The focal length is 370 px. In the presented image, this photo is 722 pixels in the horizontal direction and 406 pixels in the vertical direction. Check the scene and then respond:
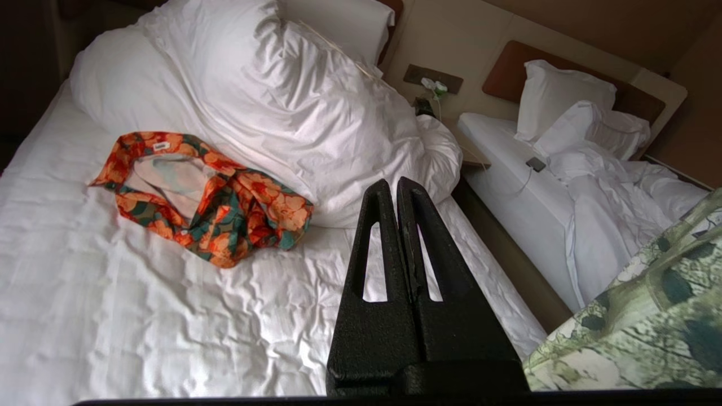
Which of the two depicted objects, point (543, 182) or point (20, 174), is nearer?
point (20, 174)

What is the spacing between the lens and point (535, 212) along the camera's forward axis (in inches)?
60.89

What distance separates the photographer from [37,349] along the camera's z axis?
20.35 inches

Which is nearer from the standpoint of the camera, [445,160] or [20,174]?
[20,174]

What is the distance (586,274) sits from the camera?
129.8 centimetres

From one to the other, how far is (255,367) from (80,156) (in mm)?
624

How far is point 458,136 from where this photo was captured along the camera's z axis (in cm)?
191.7

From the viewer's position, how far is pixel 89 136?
2.792 ft

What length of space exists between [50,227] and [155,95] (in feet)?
1.18

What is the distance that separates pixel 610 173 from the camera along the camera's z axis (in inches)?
61.69

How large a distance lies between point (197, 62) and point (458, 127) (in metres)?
1.50

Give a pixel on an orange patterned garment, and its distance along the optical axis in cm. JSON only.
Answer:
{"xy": [225, 209], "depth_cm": 72.8}

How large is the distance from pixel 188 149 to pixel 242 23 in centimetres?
29.7

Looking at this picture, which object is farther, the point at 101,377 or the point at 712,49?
the point at 712,49

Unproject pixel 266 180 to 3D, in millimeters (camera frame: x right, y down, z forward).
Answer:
(-207, -59, 816)

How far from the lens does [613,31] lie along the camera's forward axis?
1991mm

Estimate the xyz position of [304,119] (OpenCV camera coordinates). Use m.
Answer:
(-0.123, -0.199, 0.828)

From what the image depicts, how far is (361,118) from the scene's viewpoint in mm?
860
